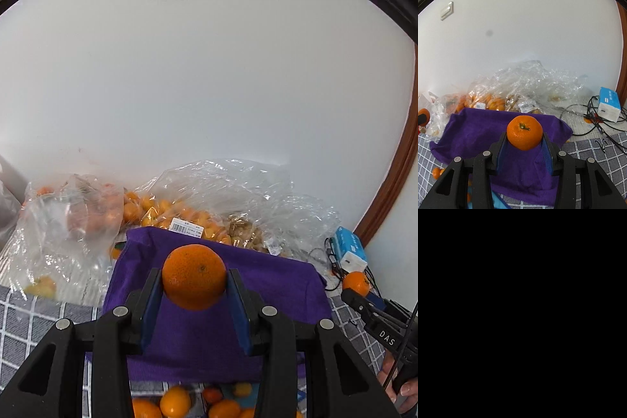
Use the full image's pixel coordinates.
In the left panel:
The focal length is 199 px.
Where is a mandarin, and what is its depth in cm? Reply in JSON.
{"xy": [194, 275], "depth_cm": 10.4}
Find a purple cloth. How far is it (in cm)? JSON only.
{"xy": [278, 285], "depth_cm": 32.1}
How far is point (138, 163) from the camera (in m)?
0.374
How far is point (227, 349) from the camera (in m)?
0.215
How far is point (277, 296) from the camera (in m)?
0.303
